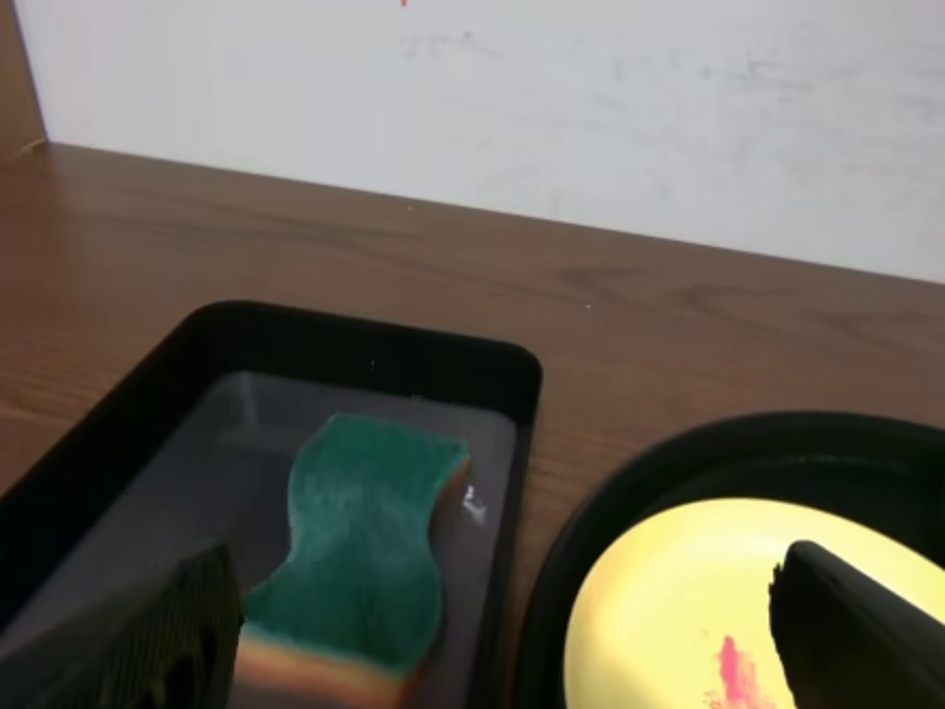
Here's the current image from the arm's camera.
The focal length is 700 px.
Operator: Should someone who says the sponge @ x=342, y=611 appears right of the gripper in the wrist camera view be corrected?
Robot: yes
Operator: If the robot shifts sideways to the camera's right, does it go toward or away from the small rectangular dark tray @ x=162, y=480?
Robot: away from
